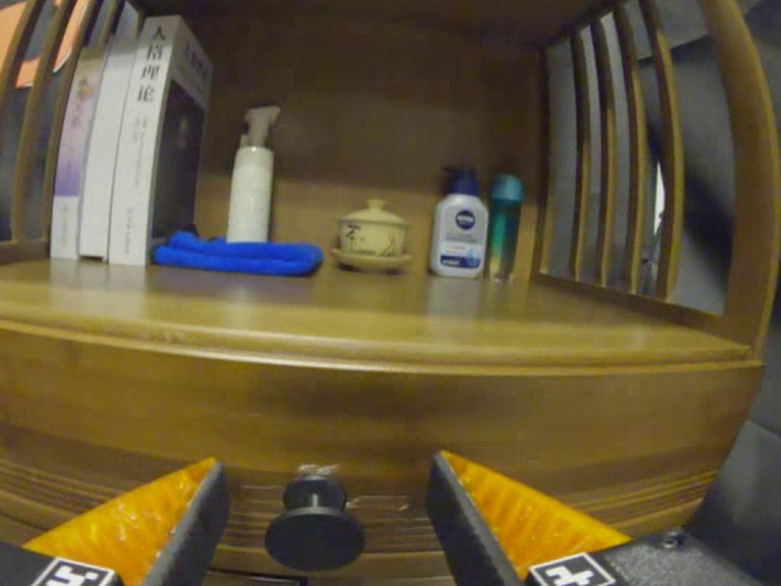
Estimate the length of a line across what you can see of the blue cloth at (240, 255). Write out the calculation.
True size ≈ 14.2 cm
Edges: (159, 247), (321, 263)
Size in the image = √((321 − 159)² + (263 − 247)²) = 163 px
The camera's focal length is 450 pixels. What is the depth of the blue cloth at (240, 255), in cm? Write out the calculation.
Distance = focal length × true size / size in the image = 450 × 14.2 / 163 = 39.2 cm
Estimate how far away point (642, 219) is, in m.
0.311
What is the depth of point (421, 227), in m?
0.517
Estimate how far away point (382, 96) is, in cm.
49.0
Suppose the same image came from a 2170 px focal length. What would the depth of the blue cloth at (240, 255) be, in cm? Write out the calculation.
Distance = focal length × true size / size in the image = 2170 × 14.2 / 163 = 189.0 cm
